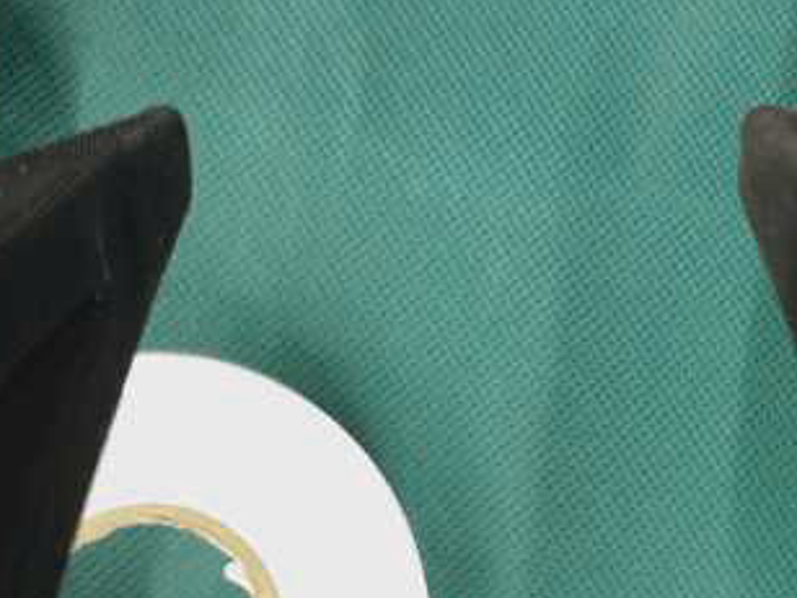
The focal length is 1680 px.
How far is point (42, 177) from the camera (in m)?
0.13
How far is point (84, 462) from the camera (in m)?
0.13
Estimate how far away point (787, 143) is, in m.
0.14
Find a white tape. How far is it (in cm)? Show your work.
Position in the image: (218, 454)
Edge pixels: (240, 580), (322, 412)
Size in pixels = sqrt((322 - 240)^2 + (580 - 412)^2) = 187 px
Real size ≈ 2.5 cm
Depth = focal length * real size / size in pixels = 1680 * 2.5 / 187 = 22.5 cm
